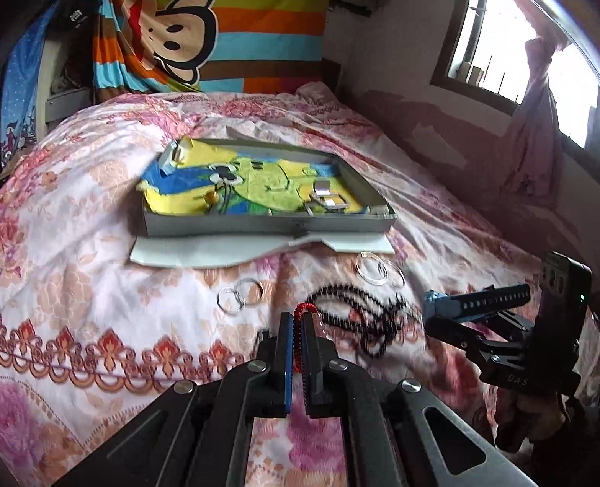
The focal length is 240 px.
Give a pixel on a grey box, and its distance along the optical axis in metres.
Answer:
(268, 223), 0.271 metres

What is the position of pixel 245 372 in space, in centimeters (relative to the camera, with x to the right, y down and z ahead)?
(-1.8, 4.4, 7.0)

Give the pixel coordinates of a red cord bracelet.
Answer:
(298,340)

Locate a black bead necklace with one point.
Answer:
[360, 315]

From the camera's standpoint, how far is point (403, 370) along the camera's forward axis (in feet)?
0.618

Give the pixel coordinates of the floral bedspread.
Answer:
(88, 280)

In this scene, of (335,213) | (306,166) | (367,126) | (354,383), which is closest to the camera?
(354,383)

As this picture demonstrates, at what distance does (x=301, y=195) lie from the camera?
14.89 inches

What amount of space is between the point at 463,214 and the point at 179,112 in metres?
1.047

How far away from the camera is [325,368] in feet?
0.244

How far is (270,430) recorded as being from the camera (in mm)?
134

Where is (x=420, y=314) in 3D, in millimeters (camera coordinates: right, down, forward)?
(154, 88, 263)

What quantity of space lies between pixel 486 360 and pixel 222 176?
1.346 ft

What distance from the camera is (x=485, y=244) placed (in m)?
0.463

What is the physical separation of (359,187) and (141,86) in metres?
1.220

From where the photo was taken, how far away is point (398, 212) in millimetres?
489

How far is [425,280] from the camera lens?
29.8cm

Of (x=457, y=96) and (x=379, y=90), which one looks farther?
(x=379, y=90)

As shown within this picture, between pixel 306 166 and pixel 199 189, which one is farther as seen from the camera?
pixel 306 166

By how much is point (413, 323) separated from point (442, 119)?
112.4cm

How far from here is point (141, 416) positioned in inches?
1.67
